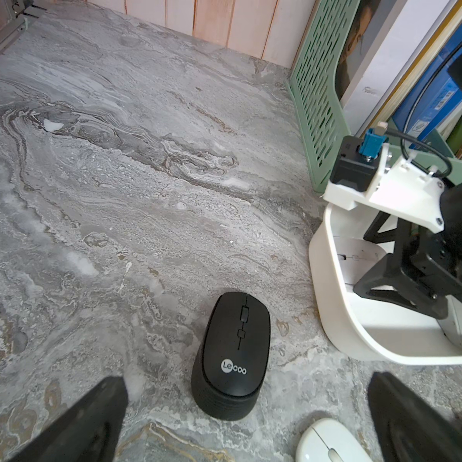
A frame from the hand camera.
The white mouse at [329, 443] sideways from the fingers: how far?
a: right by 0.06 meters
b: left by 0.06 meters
a
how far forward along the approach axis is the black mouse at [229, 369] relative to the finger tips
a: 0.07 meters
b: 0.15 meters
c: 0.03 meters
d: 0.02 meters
a
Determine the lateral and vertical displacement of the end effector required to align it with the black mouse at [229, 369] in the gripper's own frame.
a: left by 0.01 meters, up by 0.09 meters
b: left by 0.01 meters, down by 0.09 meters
b
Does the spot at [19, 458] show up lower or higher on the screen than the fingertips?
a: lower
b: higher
a
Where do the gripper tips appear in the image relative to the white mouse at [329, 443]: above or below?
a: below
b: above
b
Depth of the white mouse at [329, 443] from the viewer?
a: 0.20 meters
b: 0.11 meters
a
